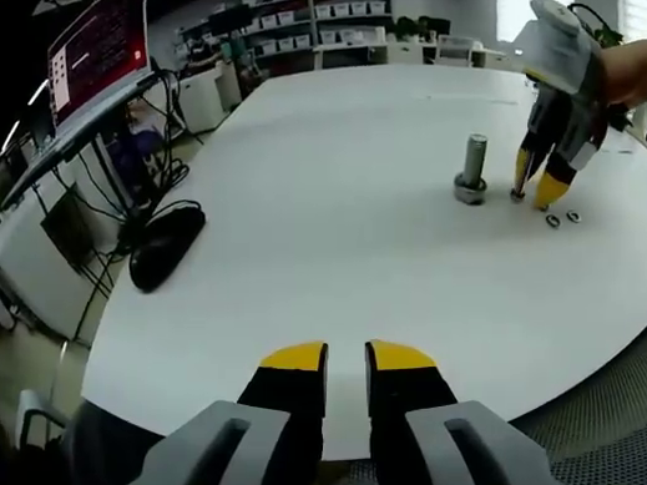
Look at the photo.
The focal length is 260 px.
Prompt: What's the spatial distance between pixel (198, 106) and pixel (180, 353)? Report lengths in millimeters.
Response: 3673

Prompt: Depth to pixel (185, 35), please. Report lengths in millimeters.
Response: 3378

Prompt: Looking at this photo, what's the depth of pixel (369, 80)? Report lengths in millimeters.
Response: 678

